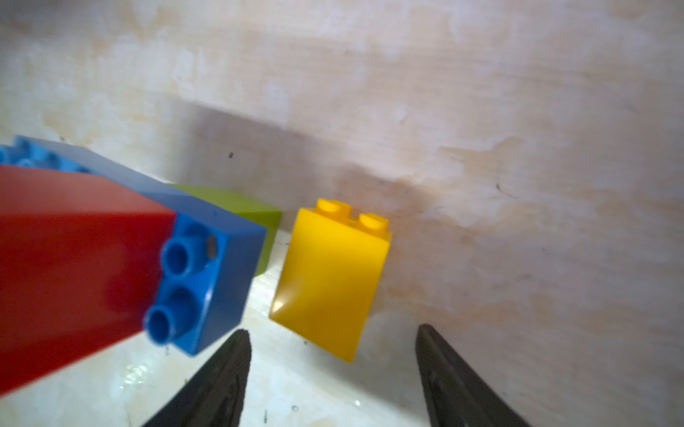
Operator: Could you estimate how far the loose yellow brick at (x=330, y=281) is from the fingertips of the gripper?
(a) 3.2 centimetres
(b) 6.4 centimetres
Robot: a
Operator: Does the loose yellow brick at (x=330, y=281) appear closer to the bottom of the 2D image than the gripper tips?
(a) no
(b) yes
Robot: a
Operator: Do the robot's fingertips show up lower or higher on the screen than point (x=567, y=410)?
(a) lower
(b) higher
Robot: b
